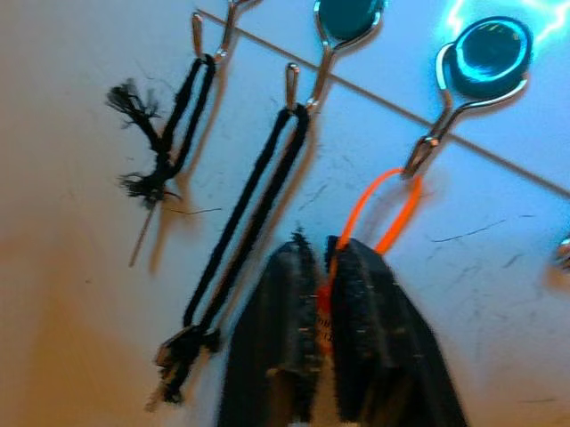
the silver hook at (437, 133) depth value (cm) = 10
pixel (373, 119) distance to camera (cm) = 11
